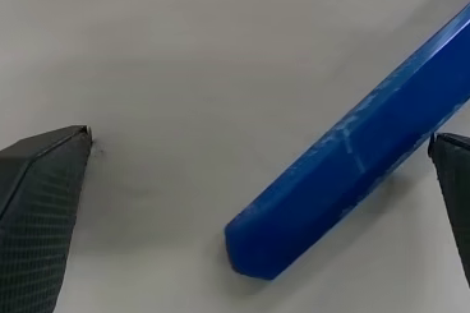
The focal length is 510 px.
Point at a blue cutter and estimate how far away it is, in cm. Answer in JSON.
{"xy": [438, 78], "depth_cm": 10.1}
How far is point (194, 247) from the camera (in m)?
0.102
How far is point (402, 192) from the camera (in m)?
0.105
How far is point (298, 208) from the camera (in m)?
0.096
